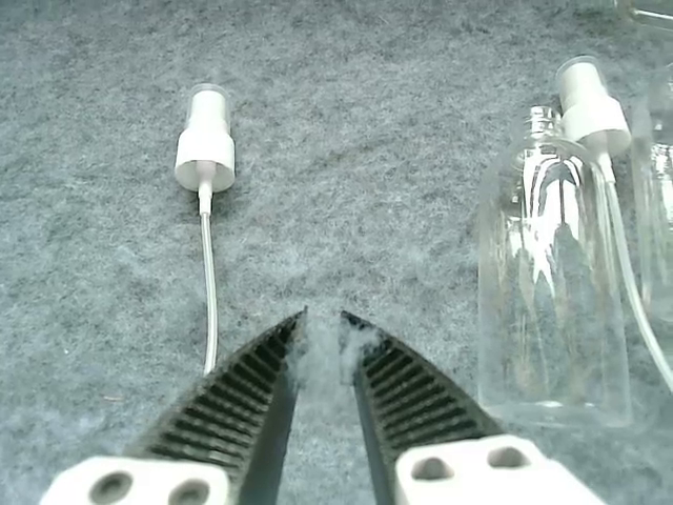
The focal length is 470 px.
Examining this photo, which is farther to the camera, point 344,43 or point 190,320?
point 344,43

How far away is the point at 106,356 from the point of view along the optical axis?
0.173 metres

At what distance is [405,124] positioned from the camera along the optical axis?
21.2 cm

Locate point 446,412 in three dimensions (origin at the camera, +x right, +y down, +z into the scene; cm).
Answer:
(2.1, 3.1, 9.2)

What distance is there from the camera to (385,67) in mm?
227

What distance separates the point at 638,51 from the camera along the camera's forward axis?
0.730ft

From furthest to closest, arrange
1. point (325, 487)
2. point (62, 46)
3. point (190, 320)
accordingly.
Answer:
1. point (62, 46)
2. point (190, 320)
3. point (325, 487)

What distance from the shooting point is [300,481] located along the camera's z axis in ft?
0.503

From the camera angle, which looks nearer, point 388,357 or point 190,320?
point 388,357

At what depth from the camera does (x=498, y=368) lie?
16.4 centimetres

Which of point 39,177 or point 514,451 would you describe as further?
point 39,177

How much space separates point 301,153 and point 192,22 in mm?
102

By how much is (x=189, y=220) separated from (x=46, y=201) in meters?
0.064

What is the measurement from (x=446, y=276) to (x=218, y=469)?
0.124 metres

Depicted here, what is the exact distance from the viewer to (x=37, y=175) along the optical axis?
0.688 ft

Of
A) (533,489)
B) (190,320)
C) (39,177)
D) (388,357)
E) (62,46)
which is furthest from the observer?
(62,46)

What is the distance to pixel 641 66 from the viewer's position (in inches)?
8.60

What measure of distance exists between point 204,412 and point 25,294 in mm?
133

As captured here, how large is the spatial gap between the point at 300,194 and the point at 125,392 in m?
0.100

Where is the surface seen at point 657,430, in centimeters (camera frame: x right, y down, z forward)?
(10.5, 5.9, 15.5)

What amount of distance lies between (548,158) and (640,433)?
4.03 inches

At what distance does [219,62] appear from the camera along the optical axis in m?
0.234

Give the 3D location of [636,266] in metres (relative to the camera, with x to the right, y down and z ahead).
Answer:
(0.112, 0.006, 0.178)
